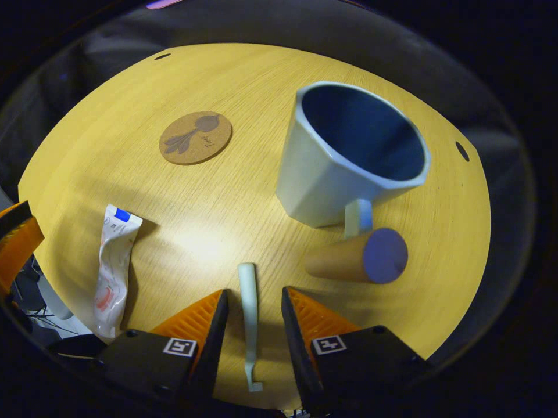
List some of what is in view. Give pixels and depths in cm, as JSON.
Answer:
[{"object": "matt wooden handle", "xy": [341, 262], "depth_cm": 6.9}, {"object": "smooth plastic toothbrush", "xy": [247, 301], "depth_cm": 12.8}, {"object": "yellow wood-grain desktop", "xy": [242, 87], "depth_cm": 20.6}, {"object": "matt cork-like coaster", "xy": [196, 138], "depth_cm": 17.4}, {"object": "smooth glazed-looking cup", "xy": [335, 168], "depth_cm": 6.8}, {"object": "crinkled toothpaste", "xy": [113, 262], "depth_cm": 10.1}]

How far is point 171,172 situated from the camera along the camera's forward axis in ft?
0.526

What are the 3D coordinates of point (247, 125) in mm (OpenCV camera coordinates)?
(-32, -106, 186)

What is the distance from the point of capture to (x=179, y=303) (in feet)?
0.406

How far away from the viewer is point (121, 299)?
99 millimetres

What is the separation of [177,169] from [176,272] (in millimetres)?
112

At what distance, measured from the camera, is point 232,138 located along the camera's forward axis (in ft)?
0.587

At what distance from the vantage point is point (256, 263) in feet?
0.473

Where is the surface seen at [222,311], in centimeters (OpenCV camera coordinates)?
(-3.6, 8.0, 10.5)

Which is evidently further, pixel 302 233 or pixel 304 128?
pixel 302 233

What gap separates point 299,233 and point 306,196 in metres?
0.059

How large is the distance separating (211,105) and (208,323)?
0.840 ft

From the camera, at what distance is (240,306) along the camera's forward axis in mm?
132

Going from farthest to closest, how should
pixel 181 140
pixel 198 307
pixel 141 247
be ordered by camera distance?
pixel 181 140
pixel 141 247
pixel 198 307

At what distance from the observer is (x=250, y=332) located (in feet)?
0.390

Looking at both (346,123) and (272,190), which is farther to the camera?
(272,190)

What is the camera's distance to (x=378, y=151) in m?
0.116

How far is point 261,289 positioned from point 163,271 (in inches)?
3.45
